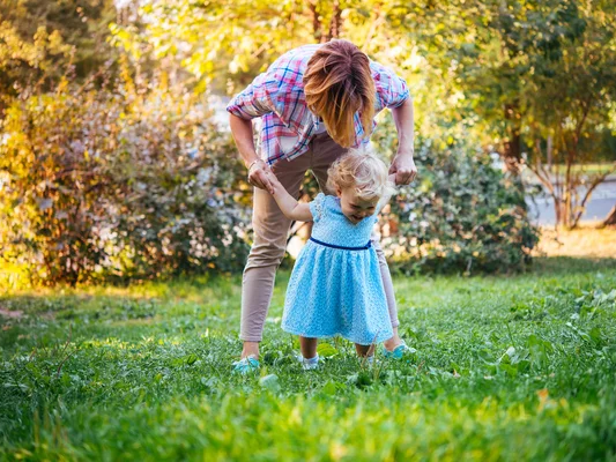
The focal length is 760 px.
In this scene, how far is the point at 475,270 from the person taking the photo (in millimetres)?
8996

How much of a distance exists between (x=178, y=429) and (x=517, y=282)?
619 cm

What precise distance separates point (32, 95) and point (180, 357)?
6066 mm

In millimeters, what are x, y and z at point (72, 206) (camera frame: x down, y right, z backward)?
(-287, -2723, -8822)

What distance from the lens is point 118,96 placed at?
9.36 meters

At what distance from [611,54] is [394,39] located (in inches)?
169

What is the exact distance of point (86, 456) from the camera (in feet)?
7.03

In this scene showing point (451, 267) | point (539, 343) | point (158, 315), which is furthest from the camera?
point (451, 267)

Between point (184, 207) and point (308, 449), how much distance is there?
701cm

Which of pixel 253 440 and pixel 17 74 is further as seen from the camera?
pixel 17 74

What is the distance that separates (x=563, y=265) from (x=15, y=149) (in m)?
6.68

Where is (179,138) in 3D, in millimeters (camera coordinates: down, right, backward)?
(-1104, -1523, -9046)

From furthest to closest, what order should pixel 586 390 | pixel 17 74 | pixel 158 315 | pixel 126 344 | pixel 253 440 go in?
pixel 17 74, pixel 158 315, pixel 126 344, pixel 586 390, pixel 253 440

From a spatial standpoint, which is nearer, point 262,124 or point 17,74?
point 262,124

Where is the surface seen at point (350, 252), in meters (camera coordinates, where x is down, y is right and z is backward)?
(0.10, 0.20, -3.62)

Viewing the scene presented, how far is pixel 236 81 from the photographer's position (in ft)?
77.2

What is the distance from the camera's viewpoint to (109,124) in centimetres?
890

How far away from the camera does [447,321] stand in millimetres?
5213

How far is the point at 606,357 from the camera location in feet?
10.4

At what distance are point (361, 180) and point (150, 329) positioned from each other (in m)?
3.20

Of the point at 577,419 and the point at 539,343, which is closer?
the point at 577,419

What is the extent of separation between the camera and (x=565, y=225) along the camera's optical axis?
13.7 m

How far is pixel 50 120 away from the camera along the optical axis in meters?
8.70
